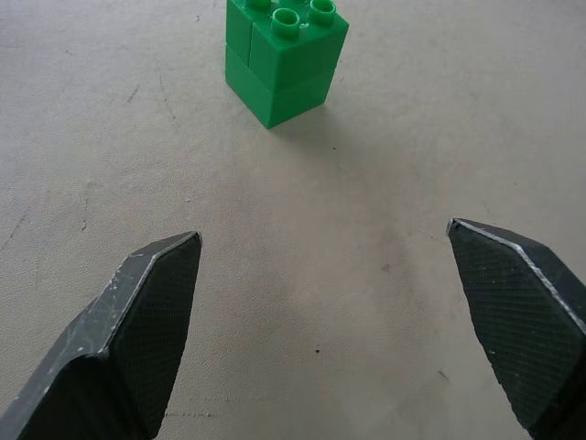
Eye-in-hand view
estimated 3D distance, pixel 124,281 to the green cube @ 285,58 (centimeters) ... 9.8
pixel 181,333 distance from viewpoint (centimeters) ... 8.3
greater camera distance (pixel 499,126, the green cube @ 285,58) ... pixel 499,126
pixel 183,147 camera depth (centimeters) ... 14.9
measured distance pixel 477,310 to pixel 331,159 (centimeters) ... 9.4
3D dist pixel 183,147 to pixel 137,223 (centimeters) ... 3.8
